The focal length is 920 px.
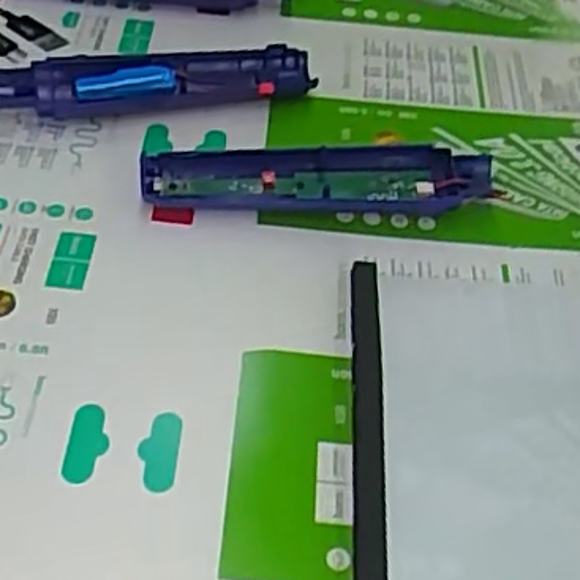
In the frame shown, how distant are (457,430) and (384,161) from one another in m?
0.15

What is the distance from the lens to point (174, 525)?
0.34 meters

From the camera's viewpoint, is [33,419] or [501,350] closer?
[33,419]

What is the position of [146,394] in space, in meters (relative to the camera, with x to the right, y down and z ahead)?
(-0.058, 0.042, 0.372)

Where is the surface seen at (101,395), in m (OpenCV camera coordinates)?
(-0.076, 0.043, 0.369)

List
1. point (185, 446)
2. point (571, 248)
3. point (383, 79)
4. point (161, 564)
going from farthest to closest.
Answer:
point (383, 79)
point (571, 248)
point (185, 446)
point (161, 564)

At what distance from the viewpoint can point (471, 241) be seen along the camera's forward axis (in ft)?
1.50

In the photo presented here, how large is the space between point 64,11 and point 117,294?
225 mm

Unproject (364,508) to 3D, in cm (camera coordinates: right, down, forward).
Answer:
(2.8, 8.3, 35.0)

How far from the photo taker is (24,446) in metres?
0.35

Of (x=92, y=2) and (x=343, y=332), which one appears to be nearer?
(x=343, y=332)

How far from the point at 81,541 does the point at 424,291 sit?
0.19 m

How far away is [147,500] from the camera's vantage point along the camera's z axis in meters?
0.34

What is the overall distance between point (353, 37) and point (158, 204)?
19.9 centimetres

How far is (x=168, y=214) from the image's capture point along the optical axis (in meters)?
0.44

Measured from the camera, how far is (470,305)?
42.6cm

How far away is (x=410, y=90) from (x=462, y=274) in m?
0.14

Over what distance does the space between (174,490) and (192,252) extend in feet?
0.42

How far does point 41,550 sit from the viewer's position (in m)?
0.33

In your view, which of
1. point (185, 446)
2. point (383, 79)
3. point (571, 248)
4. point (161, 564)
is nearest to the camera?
point (161, 564)

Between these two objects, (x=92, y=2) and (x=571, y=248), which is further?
(x=92, y=2)

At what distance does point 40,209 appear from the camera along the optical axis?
1.424ft

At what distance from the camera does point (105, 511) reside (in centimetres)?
33.9
